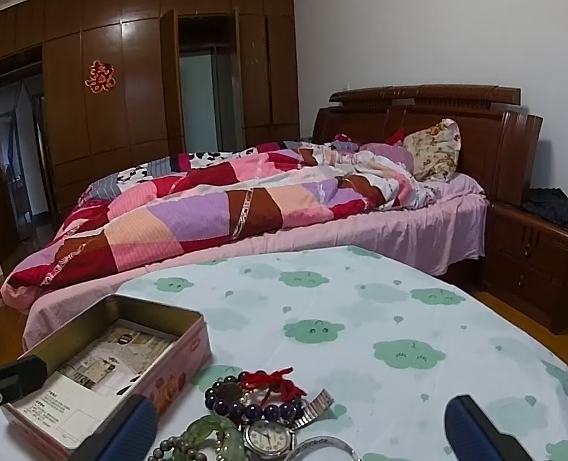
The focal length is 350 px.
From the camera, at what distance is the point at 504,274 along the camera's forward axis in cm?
137.9

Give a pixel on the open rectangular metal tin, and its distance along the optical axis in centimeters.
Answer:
(190, 343), 30.0 centimeters

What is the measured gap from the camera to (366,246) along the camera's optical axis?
119.7 centimetres

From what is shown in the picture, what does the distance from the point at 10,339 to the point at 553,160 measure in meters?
3.050

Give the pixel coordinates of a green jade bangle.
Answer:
(210, 452)

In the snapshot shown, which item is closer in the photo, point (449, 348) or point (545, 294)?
point (449, 348)

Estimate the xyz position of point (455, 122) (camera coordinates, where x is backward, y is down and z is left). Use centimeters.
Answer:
(-162.9, -61.8, -88.9)

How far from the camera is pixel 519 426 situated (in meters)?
0.190

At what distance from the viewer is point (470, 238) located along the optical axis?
1.425 m

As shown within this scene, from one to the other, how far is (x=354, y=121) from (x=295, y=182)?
145.7cm

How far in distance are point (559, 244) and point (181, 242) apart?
1.427 m

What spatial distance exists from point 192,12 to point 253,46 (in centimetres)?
74.7

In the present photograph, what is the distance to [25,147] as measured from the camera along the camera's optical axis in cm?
372.5

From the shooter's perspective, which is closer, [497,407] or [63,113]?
[497,407]

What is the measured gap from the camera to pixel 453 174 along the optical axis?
1.615m

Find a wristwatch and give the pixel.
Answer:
(268, 435)

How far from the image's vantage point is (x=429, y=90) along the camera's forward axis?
6.237 feet

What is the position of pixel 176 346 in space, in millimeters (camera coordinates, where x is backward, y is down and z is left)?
(-281, 99, 96)

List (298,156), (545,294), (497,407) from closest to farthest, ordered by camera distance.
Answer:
1. (497,407)
2. (545,294)
3. (298,156)

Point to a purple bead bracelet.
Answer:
(251, 410)

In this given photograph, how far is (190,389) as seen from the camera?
11.24 inches
